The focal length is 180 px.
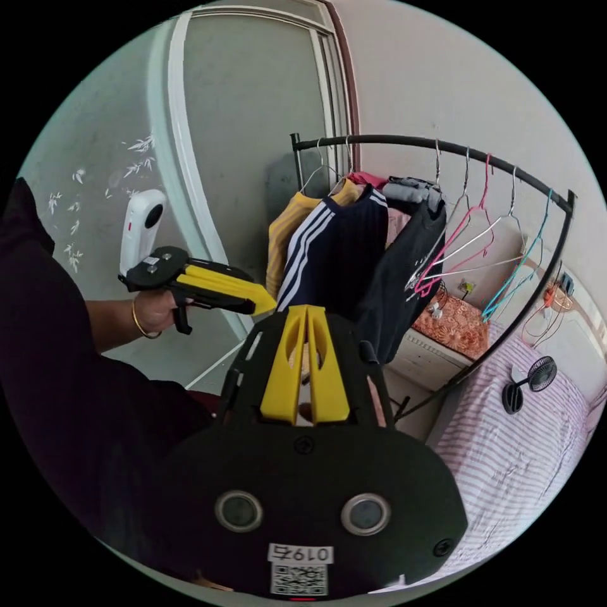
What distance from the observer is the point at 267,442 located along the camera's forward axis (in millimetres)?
44

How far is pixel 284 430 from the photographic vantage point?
4.8 cm

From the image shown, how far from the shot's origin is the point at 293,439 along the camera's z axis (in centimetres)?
4.6

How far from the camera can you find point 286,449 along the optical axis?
43 mm

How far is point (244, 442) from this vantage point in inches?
1.72
